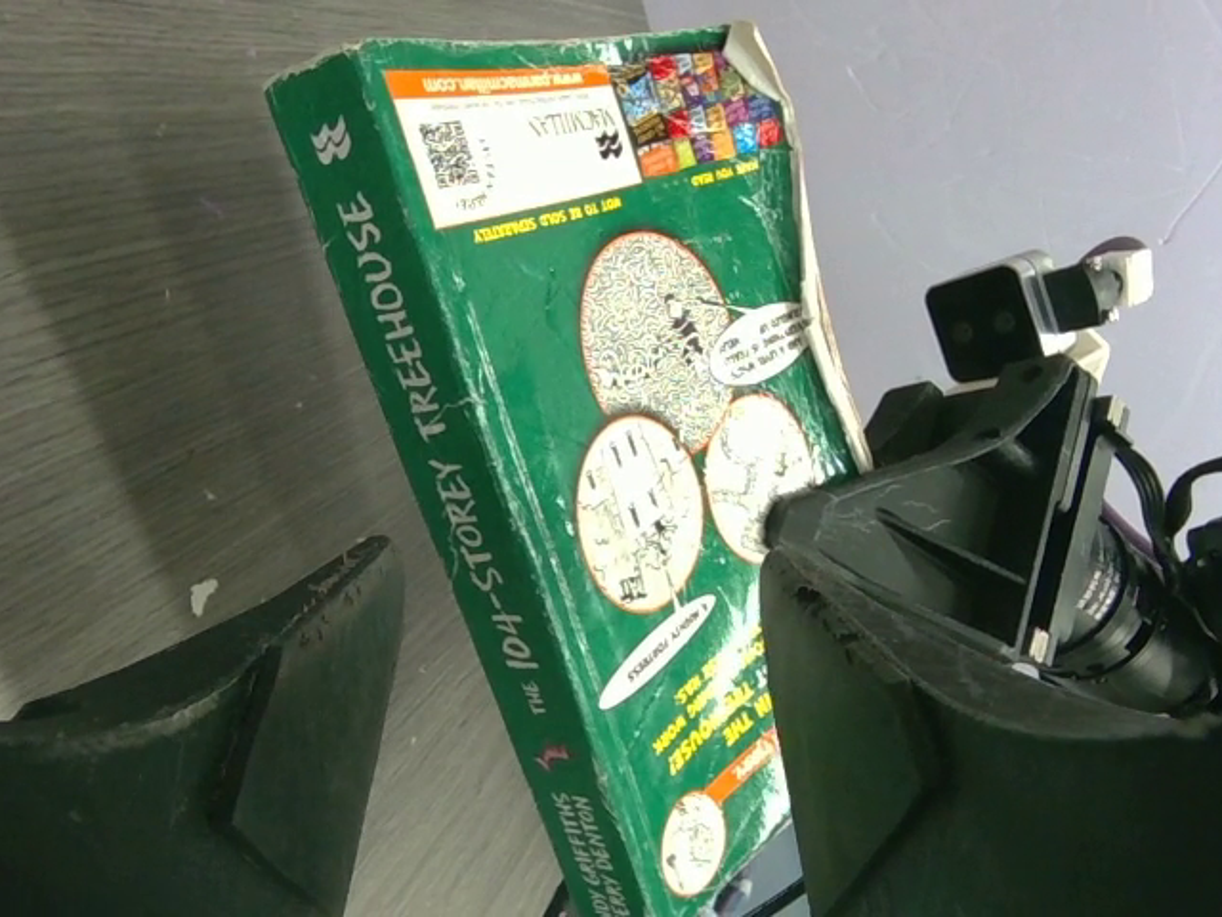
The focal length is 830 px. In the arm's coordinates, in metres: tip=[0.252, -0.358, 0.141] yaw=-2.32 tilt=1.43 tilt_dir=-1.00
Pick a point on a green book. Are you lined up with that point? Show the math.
Green book: pixel (554, 191)
Spot straight below the gripper: (504, 574)
Offset right in the image ≈ -0.014 m (measured parallel to the ground, though from here the point appears right of the landing spot)
Offset up in the image ≈ 0.073 m
Image right, in the arm's axes = (cos(yaw), sin(yaw)) = (cos(-2.32), sin(-2.32)) = (-0.681, -0.732)
Image up, in the arm's axes = (-sin(yaw), cos(yaw)) = (0.732, -0.681)
Move = offset right · image right + offset up · image up = -0.014 · (-0.681, -0.732) + 0.073 · (0.732, -0.681) = (0.063, -0.039) m
New position = tip + move = (0.252, -0.358) + (0.063, -0.039) = (0.315, -0.397) m
Length of the move = √(0.063² + (-0.039)²) = 0.074 m
Lined up (within 0.02 m)? 0.074 ≥ 0.02, so no
